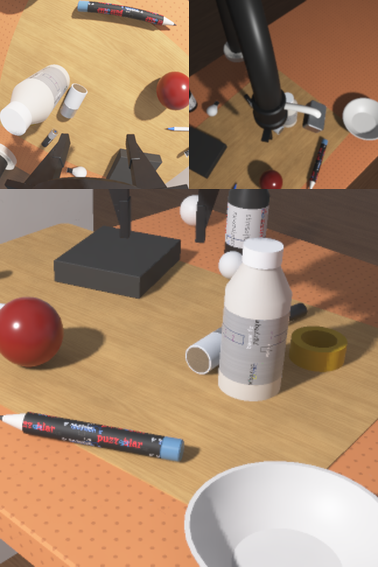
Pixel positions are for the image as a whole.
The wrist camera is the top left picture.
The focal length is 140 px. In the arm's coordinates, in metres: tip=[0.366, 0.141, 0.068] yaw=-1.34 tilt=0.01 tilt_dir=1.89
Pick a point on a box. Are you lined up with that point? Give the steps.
Box: pixel (122, 169)
Spot straight below the gripper: (102, 91)
Error right in the image ≈ 0.041 m
Error up in the image ≈ -0.164 m
Image right, in the arm's axes = (cos(yaw), sin(yaw)) = (cos(-1.34), sin(-1.34)) = (0.229, -0.973)
Image up, in the arm's axes = (-sin(yaw), cos(yaw)) = (0.973, 0.229)
Move = error right × image right + error up × image up = 0.041 × (0.229, -0.973) + (-0.164) × (0.973, 0.229) = (-0.150, -0.077) m
New position = tip + move = (0.366, 0.141) + (-0.150, -0.077) = (0.216, 0.064) m
Distance to move = √((-0.150)² + (-0.077)²) = 0.169 m
Lined up (within 0.02 m)? 0.169 ≥ 0.02, so no
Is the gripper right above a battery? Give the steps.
Battery: pixel (73, 101)
Spot straight below the gripper: (102, 91)
Error right in the image ≈ -0.042 m
Error up in the image ≈ -0.004 m
Image right, in the arm's axes = (cos(yaw), sin(yaw)) = (cos(-1.34), sin(-1.34)) = (0.229, -0.973)
Image up, in the arm's axes = (-sin(yaw), cos(yaw)) = (0.973, 0.229)
Move = error right × image right + error up × image up = -0.042 × (0.229, -0.973) + (-0.004) × (0.973, 0.229) = (-0.014, 0.040) m
New position = tip + move = (0.366, 0.141) + (-0.014, 0.040) = (0.352, 0.181) m
Distance to move = √((-0.014)² + 0.040²) = 0.042 m
Lined up (within 0.02 m)? 0.042 ≥ 0.02, so no
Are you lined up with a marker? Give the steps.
Marker: pixel (123, 12)
Spot straight below the gripper: (102, 91)
Error right in the image ≈ 0.028 m
Error up in the image ≈ 0.120 m
Image right, in the arm's axes = (cos(yaw), sin(yaw)) = (cos(-1.34), sin(-1.34)) = (0.229, -0.973)
Image up, in the arm's axes = (-sin(yaw), cos(yaw)) = (0.973, 0.229)
Move = error right × image right + error up × image up = 0.028 × (0.229, -0.973) + 0.120 × (0.973, 0.229) = (0.123, 0.000) m
New position = tip + move = (0.366, 0.141) + (0.123, 0.000) = (0.489, 0.141) m
Distance to move = √(0.123² + 0.000²) = 0.123 m
Lined up (within 0.02 m)? 0.123 ≥ 0.02, so no
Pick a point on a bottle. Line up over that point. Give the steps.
Bottle: pixel (34, 98)
Spot straight below the gripper: (102, 91)
Error right in the image ≈ -0.061 m
Error up in the image ≈ 0.033 m (measured parallel to the ground, though from here the point appears below the landing spot)
Image right, in the arm's axes = (cos(yaw), sin(yaw)) = (cos(-1.34), sin(-1.34)) = (0.229, -0.973)
Image up, in the arm's axes = (-sin(yaw), cos(yaw)) = (0.973, 0.229)
Move = error right × image right + error up × image up = -0.061 × (0.229, -0.973) + 0.033 × (0.973, 0.229) = (0.018, 0.067) m
New position = tip + move = (0.366, 0.141) + (0.018, 0.067) = (0.384, 0.208) m
Distance to move = √(0.018² + 0.067²) = 0.069 m
Already lined up (within 0.02 m)? 0.069 ≥ 0.02, so no
